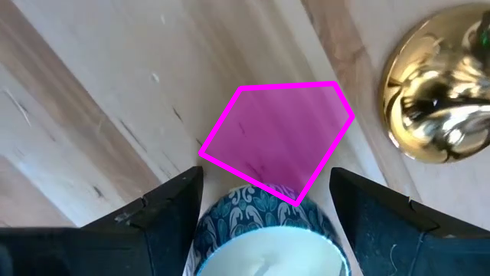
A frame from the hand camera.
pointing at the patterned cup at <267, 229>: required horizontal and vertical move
0.3 cm to the left, 0.0 cm down
